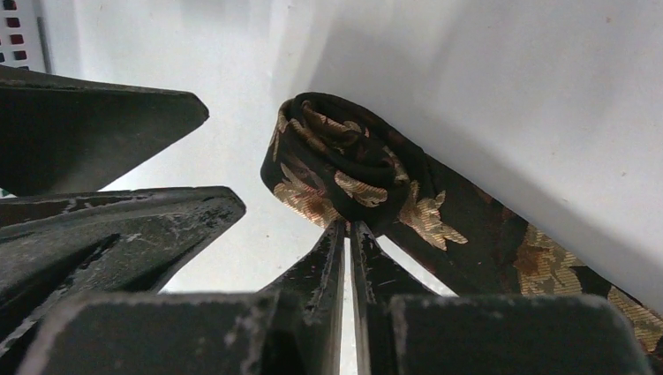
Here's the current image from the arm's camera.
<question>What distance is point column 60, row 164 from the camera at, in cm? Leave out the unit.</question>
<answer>14.9</answer>
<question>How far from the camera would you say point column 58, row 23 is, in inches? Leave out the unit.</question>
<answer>10.2</answer>
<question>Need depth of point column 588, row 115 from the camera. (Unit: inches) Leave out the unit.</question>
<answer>4.5</answer>
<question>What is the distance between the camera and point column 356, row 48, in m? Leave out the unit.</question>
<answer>0.151</answer>
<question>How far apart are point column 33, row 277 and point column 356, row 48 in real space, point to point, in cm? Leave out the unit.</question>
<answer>12.7</answer>
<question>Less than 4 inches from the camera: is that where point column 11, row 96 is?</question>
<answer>no</answer>
